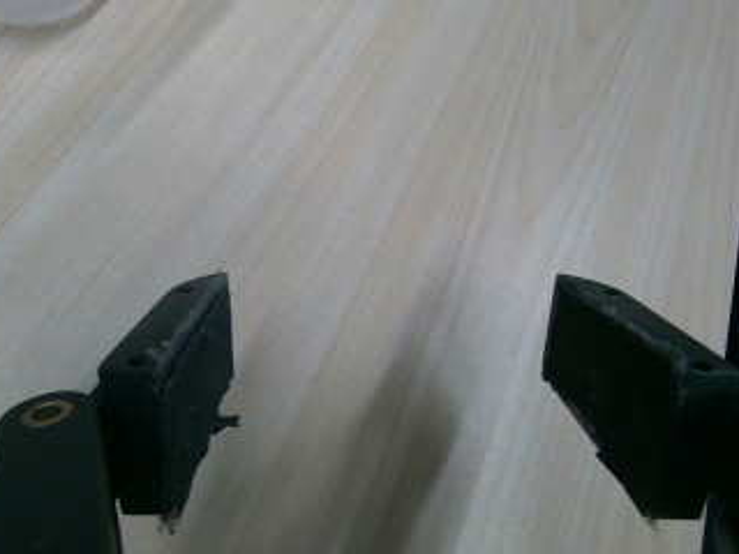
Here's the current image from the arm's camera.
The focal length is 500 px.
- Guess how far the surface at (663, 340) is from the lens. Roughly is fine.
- I'd say 0.07 metres.
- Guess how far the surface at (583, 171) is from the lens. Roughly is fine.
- I'd say 0.17 metres.
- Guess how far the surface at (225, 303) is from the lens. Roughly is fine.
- I'd say 0.09 metres.
